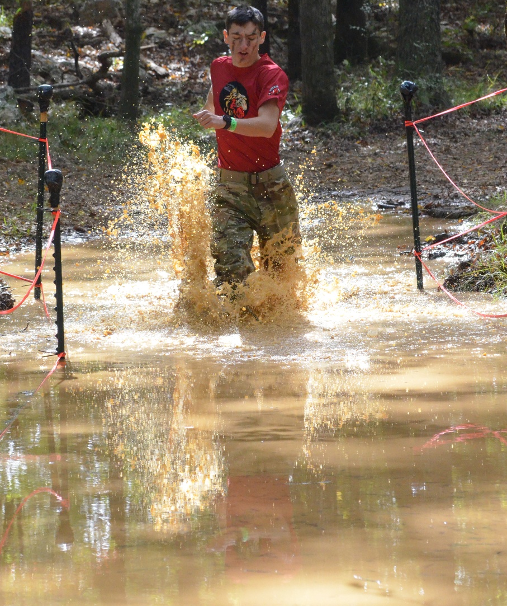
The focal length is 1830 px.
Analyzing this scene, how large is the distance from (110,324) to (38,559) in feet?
24.0

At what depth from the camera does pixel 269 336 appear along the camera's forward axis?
12.0 m

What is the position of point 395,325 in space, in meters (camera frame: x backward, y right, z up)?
(-12.45, 0.96, -0.15)

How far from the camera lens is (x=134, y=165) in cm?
3048

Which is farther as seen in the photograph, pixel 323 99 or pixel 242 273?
pixel 323 99

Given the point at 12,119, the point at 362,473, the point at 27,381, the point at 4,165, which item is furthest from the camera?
the point at 12,119

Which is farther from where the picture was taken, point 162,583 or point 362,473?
point 362,473

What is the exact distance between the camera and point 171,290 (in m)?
15.2

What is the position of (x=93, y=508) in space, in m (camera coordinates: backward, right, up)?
(-6.38, -0.56, -0.72)

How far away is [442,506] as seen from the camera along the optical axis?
627cm

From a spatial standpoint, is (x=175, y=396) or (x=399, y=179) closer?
(x=175, y=396)

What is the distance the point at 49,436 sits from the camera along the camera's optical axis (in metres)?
8.08

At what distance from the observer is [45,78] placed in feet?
129

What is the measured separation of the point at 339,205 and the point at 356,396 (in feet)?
54.1

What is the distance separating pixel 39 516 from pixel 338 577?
4.61 feet

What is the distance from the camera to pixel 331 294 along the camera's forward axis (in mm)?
14514

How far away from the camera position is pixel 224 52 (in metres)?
47.0

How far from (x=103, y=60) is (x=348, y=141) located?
5.83 m

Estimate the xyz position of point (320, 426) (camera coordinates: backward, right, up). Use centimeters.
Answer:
(-818, 30, -55)

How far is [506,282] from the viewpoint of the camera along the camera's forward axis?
555 inches

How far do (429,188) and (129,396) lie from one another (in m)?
17.8

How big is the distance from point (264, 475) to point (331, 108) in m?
29.4

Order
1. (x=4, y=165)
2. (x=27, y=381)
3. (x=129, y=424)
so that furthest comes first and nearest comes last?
(x=4, y=165) > (x=27, y=381) > (x=129, y=424)
